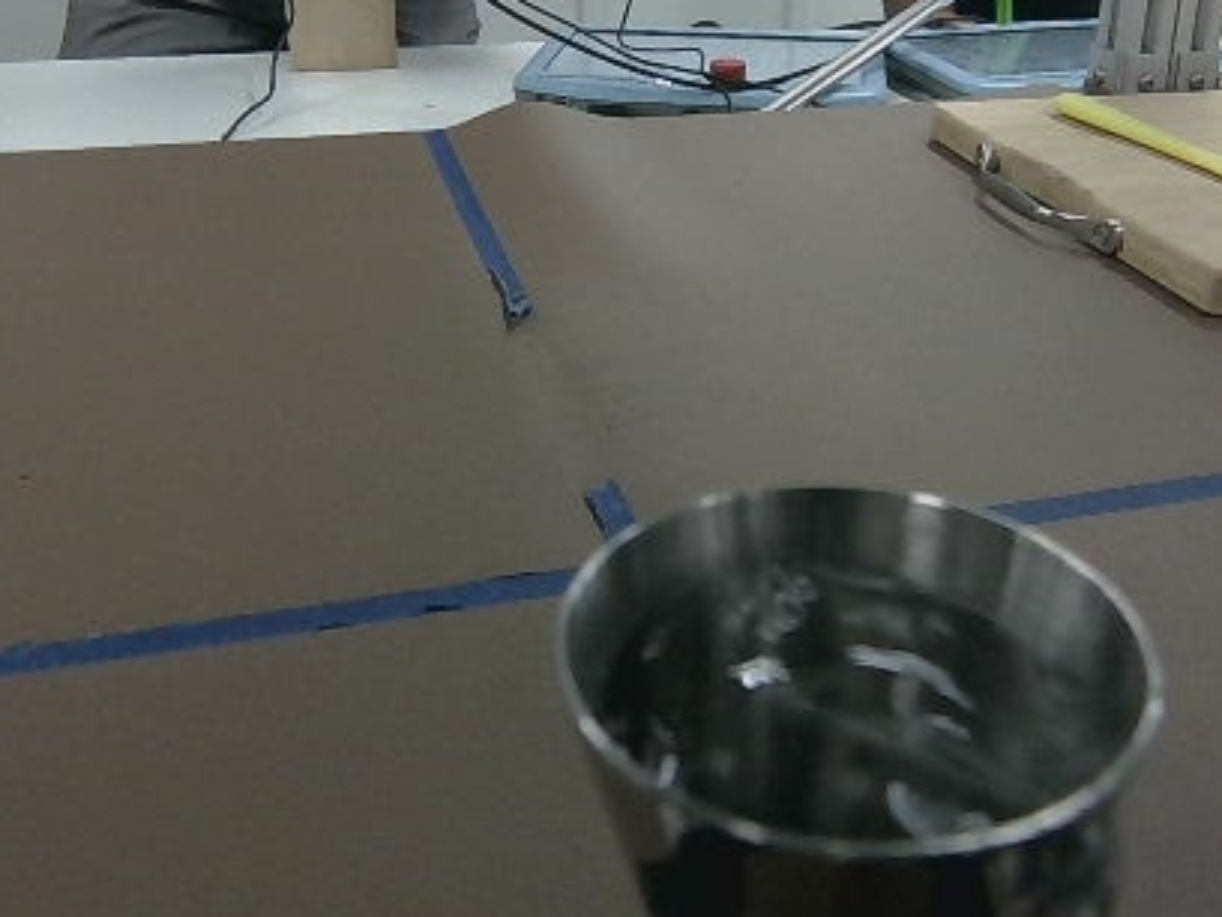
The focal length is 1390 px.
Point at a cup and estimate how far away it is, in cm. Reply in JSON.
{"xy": [867, 714], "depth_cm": 15.6}
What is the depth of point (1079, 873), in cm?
13.9
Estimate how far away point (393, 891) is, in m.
0.238
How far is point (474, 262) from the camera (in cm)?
51.8
